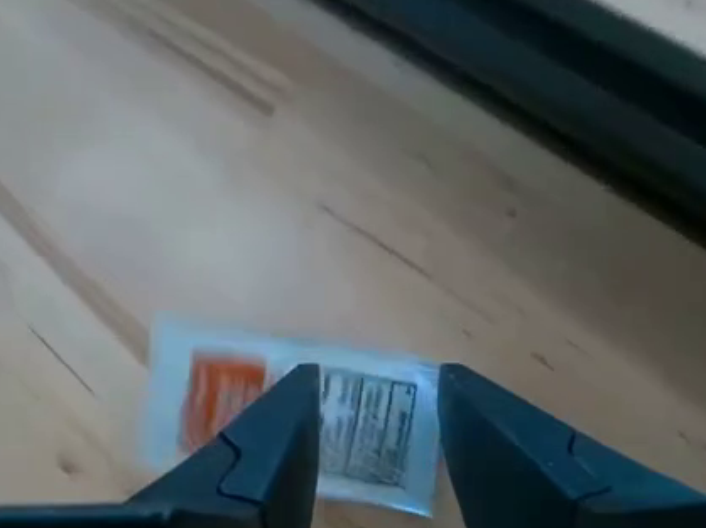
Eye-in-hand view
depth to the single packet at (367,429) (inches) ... 4.6
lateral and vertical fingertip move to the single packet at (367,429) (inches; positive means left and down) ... [+0.1, +0.5]
